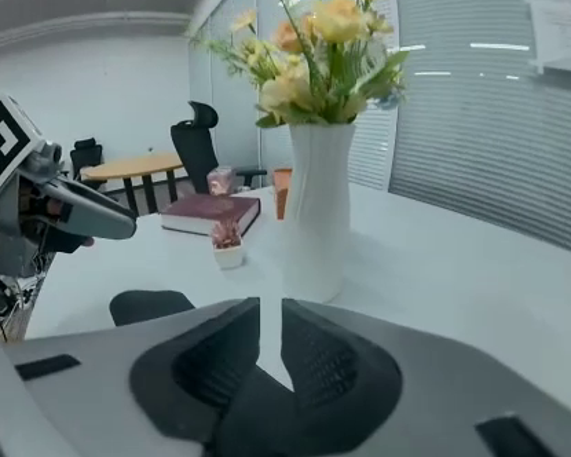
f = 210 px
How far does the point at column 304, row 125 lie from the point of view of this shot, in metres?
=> Close to 0.190 m.
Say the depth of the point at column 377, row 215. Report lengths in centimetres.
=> 56.2 cm.
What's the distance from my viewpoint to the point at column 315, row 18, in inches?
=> 3.6 in from the camera.
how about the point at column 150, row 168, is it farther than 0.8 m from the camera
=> yes
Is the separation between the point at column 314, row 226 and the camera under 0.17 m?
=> no
